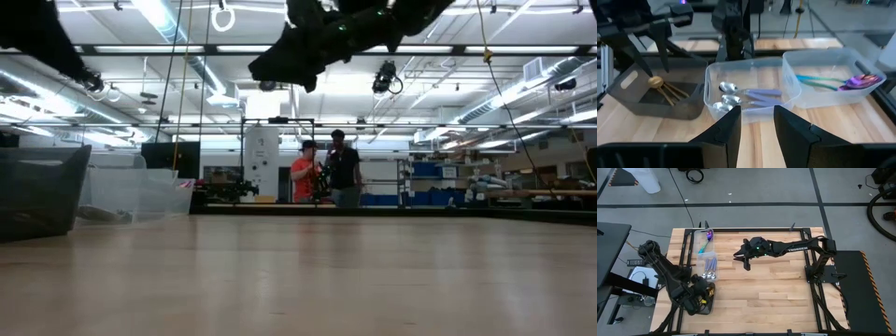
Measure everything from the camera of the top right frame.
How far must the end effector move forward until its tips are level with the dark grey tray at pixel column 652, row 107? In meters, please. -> 0.181 meters forward.
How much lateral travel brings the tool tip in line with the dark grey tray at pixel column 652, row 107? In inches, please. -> 8.1 inches to the left, more or less.
